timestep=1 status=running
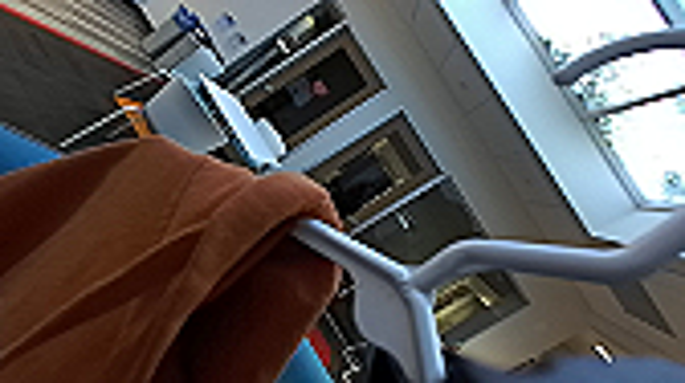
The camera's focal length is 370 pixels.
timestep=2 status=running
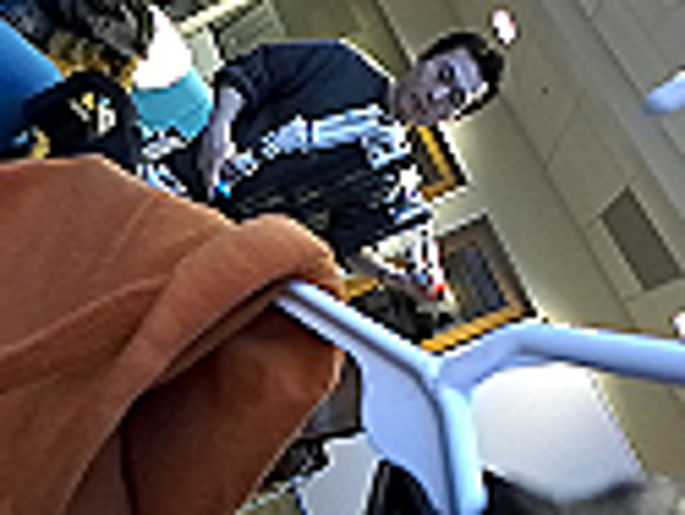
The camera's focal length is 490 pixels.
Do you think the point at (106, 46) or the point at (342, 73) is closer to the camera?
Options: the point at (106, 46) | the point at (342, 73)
the point at (342, 73)
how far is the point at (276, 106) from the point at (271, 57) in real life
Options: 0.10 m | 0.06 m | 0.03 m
0.10 m
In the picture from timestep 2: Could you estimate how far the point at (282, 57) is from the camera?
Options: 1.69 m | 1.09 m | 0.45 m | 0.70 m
1.09 m
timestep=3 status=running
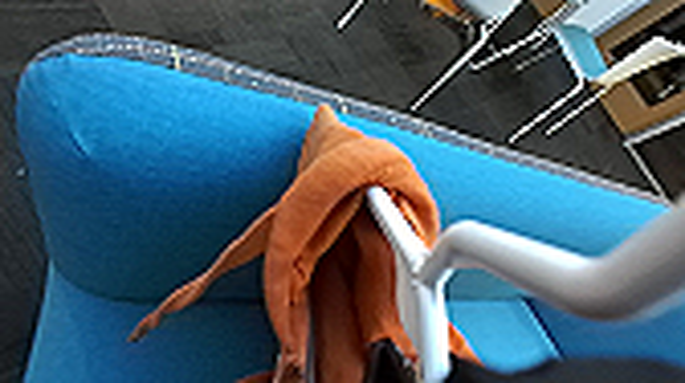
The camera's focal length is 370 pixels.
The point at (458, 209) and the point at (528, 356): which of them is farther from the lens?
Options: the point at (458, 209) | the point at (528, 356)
the point at (528, 356)
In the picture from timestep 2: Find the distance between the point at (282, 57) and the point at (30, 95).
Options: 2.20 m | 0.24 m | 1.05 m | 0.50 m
0.50 m
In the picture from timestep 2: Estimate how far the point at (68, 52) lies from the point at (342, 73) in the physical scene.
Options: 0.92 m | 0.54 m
0.92 m
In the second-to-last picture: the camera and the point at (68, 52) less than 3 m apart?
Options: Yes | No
Yes
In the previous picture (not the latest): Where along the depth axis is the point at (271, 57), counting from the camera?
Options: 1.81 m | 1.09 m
1.09 m
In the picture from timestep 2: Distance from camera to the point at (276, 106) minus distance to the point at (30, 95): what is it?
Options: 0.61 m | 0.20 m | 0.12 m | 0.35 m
0.20 m
